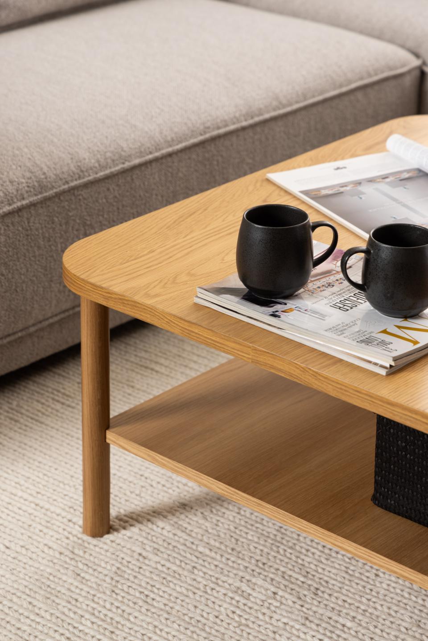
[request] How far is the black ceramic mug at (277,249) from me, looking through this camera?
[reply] 1.58 m
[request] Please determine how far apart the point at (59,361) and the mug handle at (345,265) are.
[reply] 0.97 m
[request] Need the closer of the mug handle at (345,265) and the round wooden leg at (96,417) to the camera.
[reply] the mug handle
